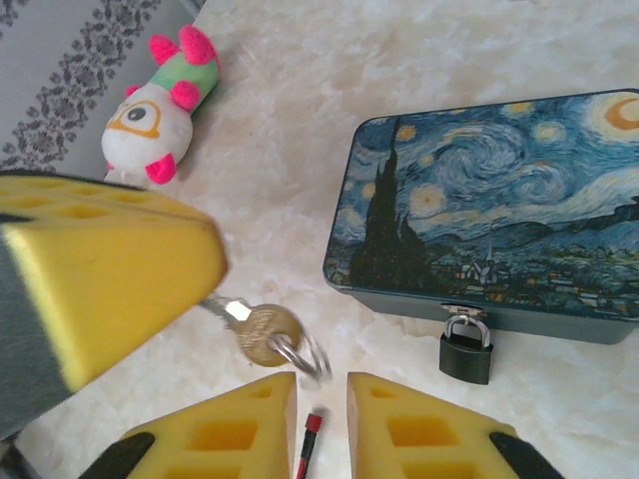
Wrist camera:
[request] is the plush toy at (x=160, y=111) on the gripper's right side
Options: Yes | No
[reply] No
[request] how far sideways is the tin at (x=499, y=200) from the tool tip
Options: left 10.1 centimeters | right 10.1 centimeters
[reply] right 10.1 centimeters
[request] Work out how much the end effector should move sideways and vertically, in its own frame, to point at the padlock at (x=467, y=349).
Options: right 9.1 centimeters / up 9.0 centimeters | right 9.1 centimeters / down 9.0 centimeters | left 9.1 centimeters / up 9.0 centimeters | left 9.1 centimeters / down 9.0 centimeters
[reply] right 9.1 centimeters / down 9.0 centimeters
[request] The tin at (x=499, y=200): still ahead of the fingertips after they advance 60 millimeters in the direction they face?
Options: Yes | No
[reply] Yes
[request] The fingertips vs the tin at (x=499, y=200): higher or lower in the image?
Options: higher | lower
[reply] lower
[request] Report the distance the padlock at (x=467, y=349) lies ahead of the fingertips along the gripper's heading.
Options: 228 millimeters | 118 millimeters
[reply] 118 millimeters
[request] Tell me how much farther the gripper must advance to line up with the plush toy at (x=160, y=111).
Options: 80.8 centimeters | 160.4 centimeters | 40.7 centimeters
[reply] 40.7 centimeters
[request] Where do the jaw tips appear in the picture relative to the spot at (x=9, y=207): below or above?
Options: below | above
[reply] below
